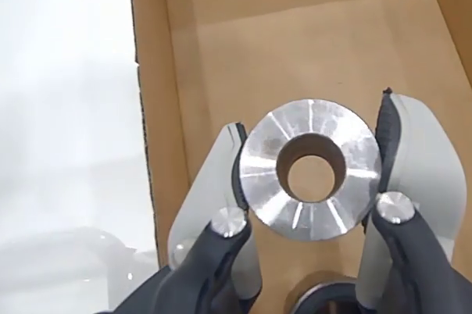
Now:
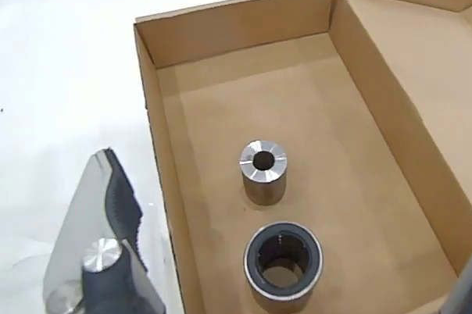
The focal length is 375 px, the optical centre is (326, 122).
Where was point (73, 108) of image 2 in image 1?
[49, 35]
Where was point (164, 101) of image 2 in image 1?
[173, 36]
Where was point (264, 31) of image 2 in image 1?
out of view
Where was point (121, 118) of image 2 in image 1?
[114, 57]
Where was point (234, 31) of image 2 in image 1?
out of view
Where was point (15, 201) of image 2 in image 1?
out of view
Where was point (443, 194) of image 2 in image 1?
out of view
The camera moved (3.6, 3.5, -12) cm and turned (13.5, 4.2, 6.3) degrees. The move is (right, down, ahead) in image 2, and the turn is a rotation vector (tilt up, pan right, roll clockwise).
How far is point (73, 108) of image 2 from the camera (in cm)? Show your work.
Same point in image 1: (49, 35)
Lens distortion: too large to triangulate
Depth by eye ≈ 37.0 cm
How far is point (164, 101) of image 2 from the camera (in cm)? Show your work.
Same point in image 1: (173, 36)
Lens distortion: small
With the camera's turn undone = (173, 36) rotated by (-13.5, -4.2, -6.3) degrees = (140, 143)
Shift in y = 143 − 101 = 42 px
Pixels from centre = 143 − 122 = 21 px
Depth = (focal length × move down − pixels from centre × move ahead) ÷ shift = (375 × 3.5 − 21 × (-12)) ÷ 42 = (1312.5 − (-252)) ÷ 42 = 1564.5 ÷ 42 = 37.2 cm
